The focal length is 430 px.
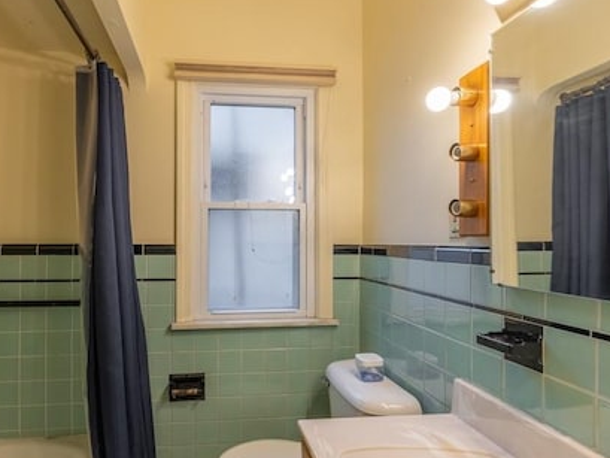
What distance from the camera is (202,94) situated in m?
2.06

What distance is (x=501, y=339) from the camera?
1.10 metres

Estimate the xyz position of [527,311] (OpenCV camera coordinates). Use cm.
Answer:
(53, 20, 107)

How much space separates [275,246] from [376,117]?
78cm

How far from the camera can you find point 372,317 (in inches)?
77.9

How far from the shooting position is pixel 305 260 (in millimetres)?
2138

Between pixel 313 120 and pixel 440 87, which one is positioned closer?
pixel 440 87

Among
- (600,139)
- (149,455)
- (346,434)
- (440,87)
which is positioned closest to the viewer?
(600,139)

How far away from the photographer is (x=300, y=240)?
2.15 m

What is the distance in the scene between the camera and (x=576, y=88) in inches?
38.2

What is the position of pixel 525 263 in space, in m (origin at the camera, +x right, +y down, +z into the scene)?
(0.52, 0.09, 1.07)

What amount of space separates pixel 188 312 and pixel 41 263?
0.72m

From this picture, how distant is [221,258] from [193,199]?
0.32m

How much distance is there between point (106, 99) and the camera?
63.9 inches

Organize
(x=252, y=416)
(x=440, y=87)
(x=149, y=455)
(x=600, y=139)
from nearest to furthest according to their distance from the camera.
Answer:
1. (x=600, y=139)
2. (x=440, y=87)
3. (x=149, y=455)
4. (x=252, y=416)

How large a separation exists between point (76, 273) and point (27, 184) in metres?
0.47

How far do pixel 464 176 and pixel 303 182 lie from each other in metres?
0.97

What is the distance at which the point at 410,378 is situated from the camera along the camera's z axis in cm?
156

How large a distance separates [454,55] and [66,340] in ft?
6.44

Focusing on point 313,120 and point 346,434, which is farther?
point 313,120

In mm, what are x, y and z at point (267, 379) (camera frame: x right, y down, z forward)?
(-186, 731, 2020)

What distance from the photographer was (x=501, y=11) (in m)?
1.20

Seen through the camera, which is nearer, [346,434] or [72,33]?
[346,434]
